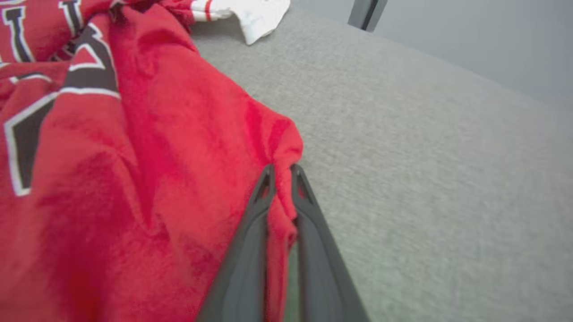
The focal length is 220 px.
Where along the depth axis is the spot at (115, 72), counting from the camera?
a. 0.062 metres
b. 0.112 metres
b. 0.112 metres
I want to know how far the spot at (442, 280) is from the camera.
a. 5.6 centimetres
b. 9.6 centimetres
b. 9.6 centimetres
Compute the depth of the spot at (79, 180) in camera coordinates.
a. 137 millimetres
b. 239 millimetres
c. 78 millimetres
c. 78 millimetres
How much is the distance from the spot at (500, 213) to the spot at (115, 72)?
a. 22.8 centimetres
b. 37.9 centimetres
a. 22.8 centimetres
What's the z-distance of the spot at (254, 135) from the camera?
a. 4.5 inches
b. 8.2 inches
a. 4.5 inches
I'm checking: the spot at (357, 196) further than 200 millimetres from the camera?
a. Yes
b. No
b. No
